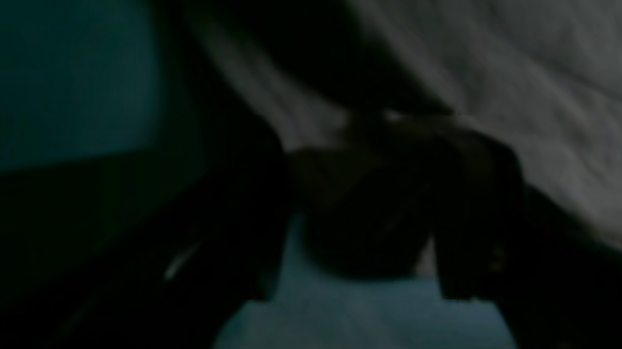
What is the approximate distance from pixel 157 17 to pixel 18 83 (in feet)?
0.10

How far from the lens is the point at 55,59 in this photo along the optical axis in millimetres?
87

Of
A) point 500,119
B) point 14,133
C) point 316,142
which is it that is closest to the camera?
point 14,133

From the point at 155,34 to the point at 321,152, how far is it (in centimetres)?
4.7

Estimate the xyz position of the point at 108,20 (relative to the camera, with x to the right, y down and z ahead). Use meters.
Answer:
(-0.041, -0.032, 0.090)

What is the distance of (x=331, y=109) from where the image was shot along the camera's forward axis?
0.366 feet

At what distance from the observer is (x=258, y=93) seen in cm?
10.3

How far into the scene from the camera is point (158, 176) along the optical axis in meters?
0.09

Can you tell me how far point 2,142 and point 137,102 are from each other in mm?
24

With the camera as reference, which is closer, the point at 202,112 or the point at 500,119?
the point at 202,112

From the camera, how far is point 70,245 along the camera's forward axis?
88 mm

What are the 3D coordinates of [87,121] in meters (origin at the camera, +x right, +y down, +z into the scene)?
(-0.045, -0.011, 0.089)

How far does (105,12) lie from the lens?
3.54 inches

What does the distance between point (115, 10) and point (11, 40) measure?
0.063 ft

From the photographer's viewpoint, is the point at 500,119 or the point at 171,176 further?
the point at 500,119

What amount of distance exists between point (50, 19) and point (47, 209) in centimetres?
3.7

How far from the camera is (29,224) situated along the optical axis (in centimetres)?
8.6

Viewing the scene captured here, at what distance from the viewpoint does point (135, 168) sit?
0.09 meters

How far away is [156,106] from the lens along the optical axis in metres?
0.09

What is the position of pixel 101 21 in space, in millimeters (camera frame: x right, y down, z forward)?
(-42, -31, 90)

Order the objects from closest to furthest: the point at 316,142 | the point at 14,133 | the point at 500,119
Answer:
the point at 14,133
the point at 316,142
the point at 500,119

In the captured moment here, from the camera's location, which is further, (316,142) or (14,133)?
(316,142)
